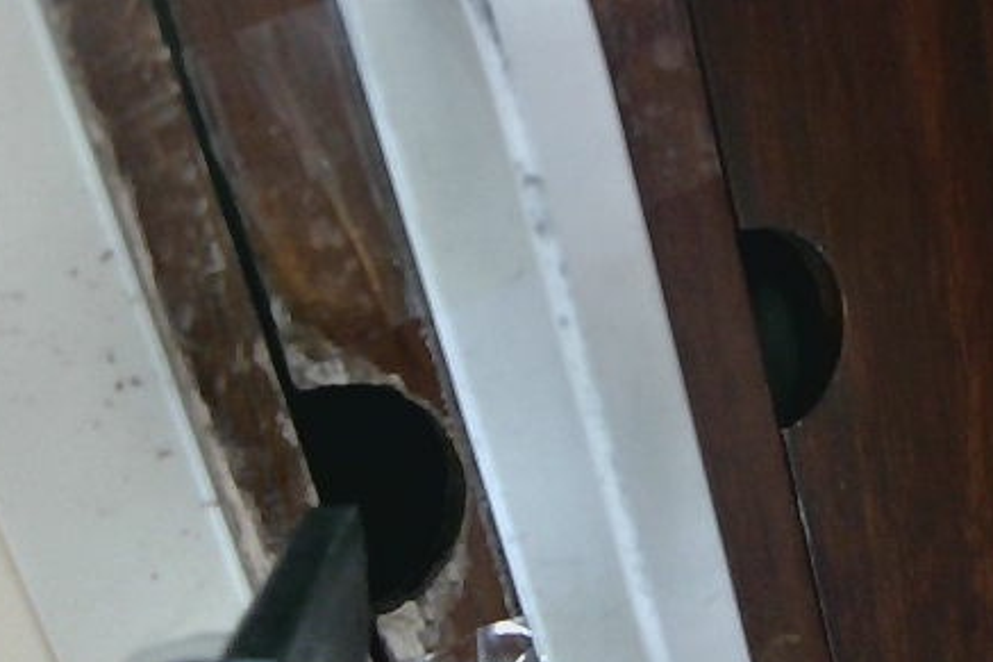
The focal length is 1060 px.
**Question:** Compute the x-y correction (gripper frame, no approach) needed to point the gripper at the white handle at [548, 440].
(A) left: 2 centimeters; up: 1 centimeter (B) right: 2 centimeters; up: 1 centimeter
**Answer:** A

